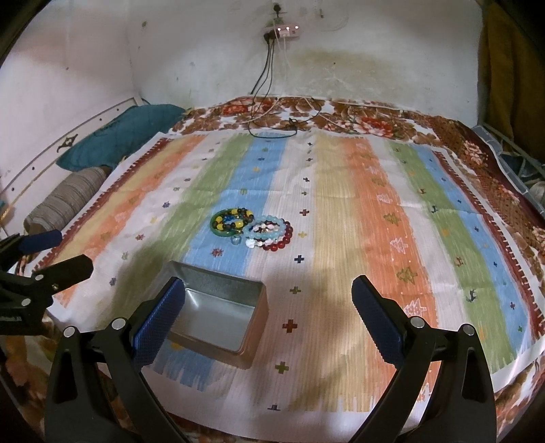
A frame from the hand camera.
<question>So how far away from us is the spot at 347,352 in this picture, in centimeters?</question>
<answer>approx. 21.6 centimeters</answer>
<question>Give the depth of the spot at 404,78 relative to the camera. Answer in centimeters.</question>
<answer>approx. 71.0 centimeters</answer>
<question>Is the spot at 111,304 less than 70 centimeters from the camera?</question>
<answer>yes</answer>
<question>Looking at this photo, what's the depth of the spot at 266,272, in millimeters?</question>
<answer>approx. 324 millimeters</answer>
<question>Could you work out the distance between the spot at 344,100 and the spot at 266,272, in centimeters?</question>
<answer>approx. 94.8 centimeters</answer>
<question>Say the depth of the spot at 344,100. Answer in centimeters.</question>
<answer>approx. 86.7 centimeters</answer>
